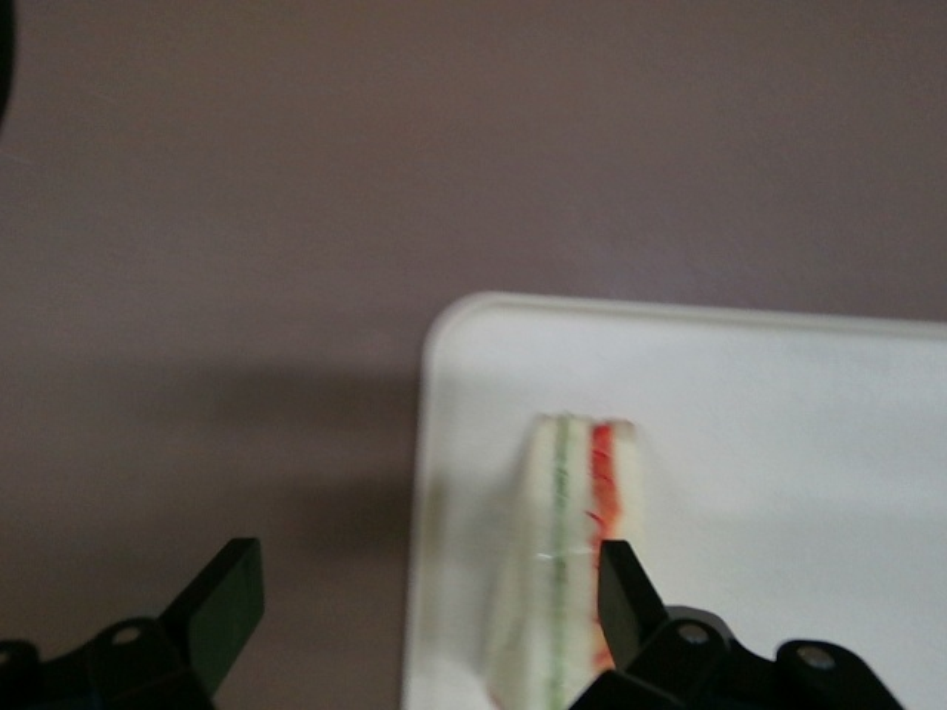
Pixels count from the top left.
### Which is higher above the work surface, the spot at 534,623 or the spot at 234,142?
the spot at 534,623

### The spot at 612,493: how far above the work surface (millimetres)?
29 mm

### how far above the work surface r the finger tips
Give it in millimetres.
134 mm

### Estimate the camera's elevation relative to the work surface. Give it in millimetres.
295 mm

